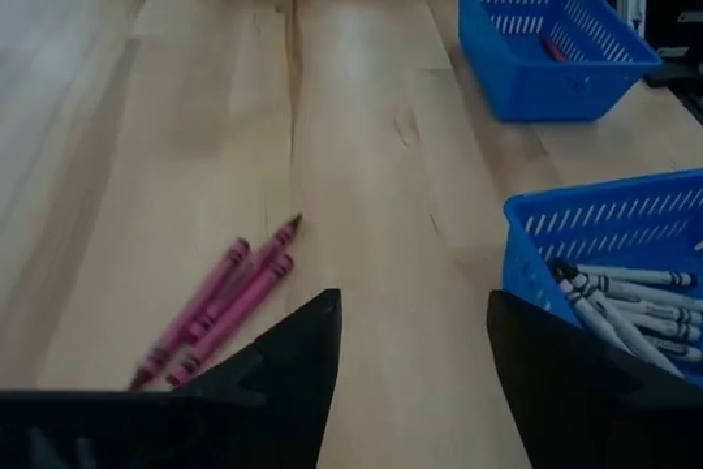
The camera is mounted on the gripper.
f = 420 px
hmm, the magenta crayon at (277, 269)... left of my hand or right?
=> Left, I think.
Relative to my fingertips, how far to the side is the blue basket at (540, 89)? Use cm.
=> Maybe 10.2cm right.
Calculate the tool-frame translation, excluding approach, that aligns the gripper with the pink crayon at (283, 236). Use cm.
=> Shift 6.5cm left and 2.5cm down.
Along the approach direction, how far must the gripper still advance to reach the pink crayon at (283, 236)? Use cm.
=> 12.6cm from the fingertips.
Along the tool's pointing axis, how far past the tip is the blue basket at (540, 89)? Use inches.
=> The blue basket at (540, 89) is 8.6in ahead.
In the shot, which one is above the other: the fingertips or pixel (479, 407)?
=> In the shot, the fingertips are above pixel (479, 407).
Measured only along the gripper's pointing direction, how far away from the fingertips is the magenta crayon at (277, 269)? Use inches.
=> Roughly 4.3in.
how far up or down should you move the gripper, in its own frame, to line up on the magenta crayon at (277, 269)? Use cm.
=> Go 3.6cm down.
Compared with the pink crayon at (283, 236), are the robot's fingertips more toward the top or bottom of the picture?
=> The robot's fingertips are nearer the bottom of the picture than the pink crayon at (283, 236).
